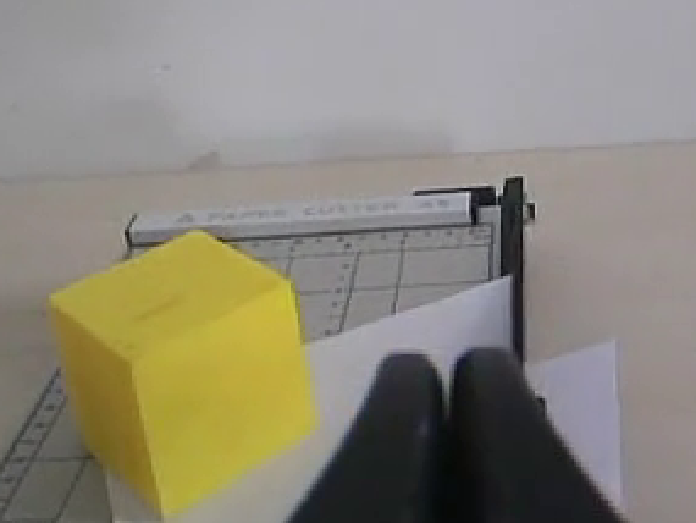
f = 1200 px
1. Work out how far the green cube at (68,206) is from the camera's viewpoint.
not in frame
